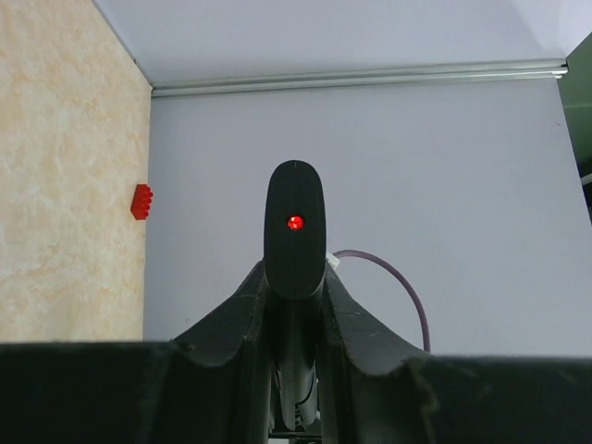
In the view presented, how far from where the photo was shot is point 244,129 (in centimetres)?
91.6

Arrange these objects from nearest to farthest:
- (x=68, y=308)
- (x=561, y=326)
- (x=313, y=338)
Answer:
1. (x=313, y=338)
2. (x=68, y=308)
3. (x=561, y=326)

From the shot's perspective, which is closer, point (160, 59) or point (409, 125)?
point (160, 59)

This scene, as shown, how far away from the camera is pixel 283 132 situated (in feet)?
2.992

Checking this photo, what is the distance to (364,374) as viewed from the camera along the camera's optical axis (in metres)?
0.061

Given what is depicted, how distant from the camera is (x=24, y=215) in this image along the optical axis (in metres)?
0.451

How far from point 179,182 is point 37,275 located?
0.453m

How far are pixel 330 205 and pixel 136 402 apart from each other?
0.842 metres

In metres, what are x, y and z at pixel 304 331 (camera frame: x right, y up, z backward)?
(0.002, -0.028, -0.103)

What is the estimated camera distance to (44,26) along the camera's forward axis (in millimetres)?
504

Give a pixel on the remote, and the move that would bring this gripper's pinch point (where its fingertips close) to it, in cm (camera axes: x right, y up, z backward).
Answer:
(294,232), offset (0.1, 1.7, 5.2)

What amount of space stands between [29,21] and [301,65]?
1.767 feet

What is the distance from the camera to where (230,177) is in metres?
0.892

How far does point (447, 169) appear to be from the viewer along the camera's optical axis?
2.893 ft

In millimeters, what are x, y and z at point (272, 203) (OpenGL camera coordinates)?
(-6, 5, -100)

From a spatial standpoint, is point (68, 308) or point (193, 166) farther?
point (193, 166)

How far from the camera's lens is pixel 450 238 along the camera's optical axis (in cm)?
84.9

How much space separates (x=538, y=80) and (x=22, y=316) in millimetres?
1085
